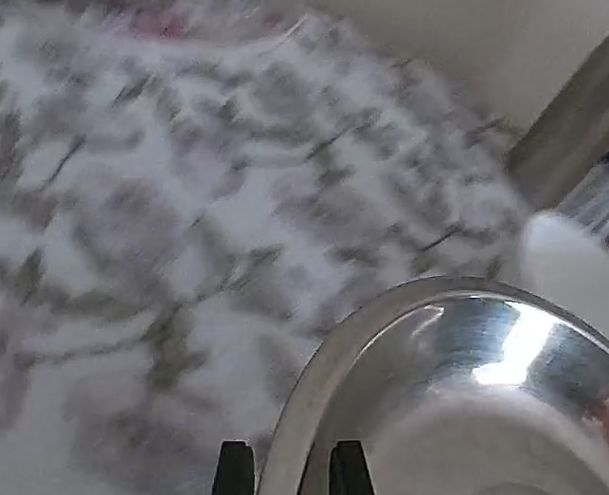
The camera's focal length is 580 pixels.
Distance of the spot at pixel (158, 180) from the lens?
Options: 32 centimetres | 62 centimetres

32 centimetres

Depth of the spot at pixel (280, 397) from the viewer?
Options: 48 centimetres | 26 centimetres

26 centimetres

Please verify whether the lens is less than 84 centimetres from the spot at pixel (486, 248).
Options: No | Yes

Yes

